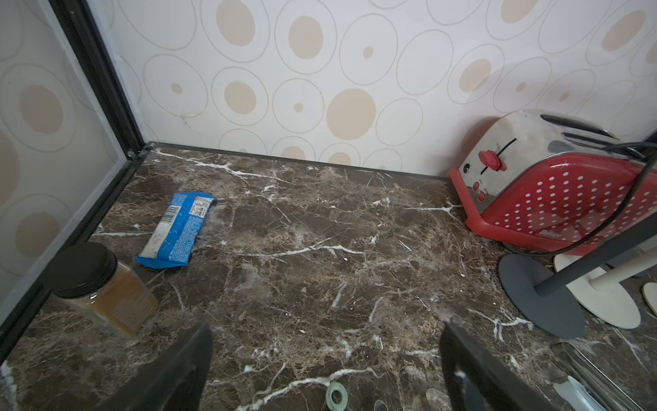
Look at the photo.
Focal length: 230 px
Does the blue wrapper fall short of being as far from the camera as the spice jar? No.
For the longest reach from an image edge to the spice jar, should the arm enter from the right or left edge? Right.
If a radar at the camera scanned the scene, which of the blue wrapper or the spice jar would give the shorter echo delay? The spice jar.
